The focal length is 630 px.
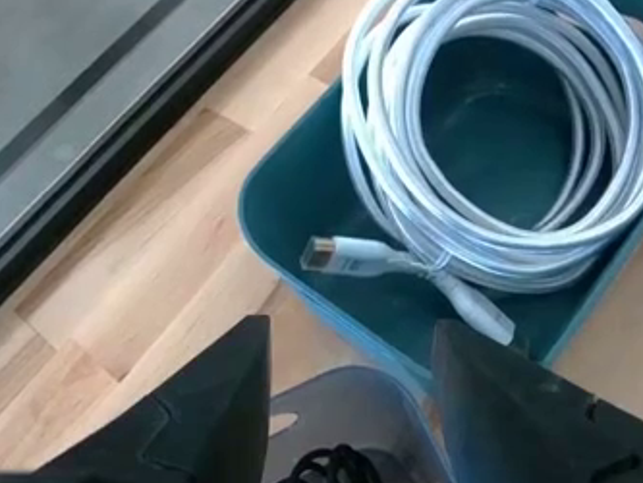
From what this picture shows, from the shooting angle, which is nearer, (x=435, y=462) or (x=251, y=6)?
(x=435, y=462)

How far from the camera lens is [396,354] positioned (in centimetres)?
22.4

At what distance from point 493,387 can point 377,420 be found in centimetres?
20.0

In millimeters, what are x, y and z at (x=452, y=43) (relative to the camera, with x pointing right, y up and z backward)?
(69, 104, -331)

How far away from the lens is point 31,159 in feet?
5.706

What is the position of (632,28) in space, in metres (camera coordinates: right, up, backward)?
(0.147, 0.101, -0.300)

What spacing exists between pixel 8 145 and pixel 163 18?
2.046ft

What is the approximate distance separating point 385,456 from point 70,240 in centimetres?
23.0

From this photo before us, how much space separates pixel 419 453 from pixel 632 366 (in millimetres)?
105

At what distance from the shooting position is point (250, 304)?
0.334 meters

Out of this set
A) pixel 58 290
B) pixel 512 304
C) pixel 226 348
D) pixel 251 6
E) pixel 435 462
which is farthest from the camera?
pixel 251 6

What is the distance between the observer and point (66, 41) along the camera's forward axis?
6.498 ft

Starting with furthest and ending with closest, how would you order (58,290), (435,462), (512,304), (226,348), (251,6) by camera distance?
(251,6), (58,290), (512,304), (435,462), (226,348)

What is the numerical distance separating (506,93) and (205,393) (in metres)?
0.330

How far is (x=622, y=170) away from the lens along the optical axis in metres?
0.286

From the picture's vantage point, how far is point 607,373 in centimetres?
28.6

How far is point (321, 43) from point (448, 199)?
201 mm

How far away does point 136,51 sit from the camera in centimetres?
190.2

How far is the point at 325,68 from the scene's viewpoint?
0.410 metres

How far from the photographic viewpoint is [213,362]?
87 millimetres

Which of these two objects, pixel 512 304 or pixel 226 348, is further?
pixel 512 304

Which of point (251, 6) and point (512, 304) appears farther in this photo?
point (251, 6)

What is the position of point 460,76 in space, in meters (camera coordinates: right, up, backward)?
(0.078, 0.094, -0.357)
